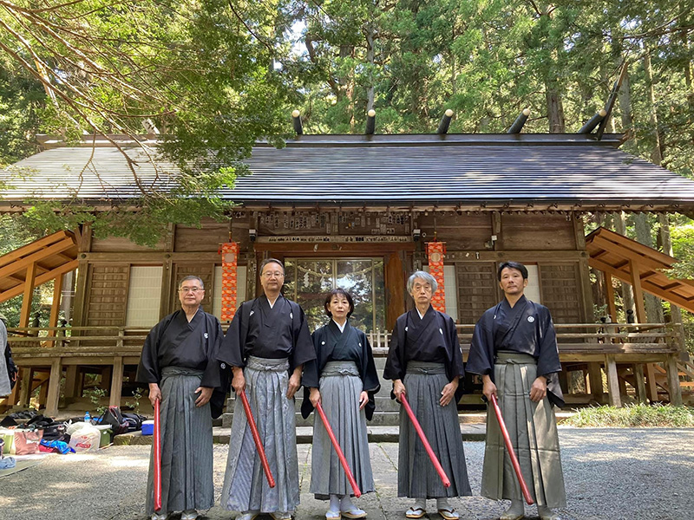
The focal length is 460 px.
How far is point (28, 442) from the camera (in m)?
5.11
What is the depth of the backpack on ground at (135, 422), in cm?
637.1
